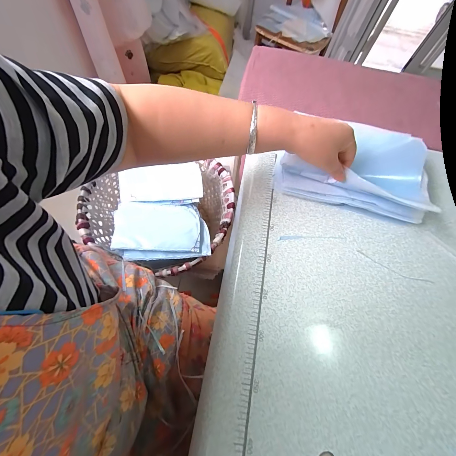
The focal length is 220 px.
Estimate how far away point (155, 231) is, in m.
0.532
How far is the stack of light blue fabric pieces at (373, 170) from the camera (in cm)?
36.0
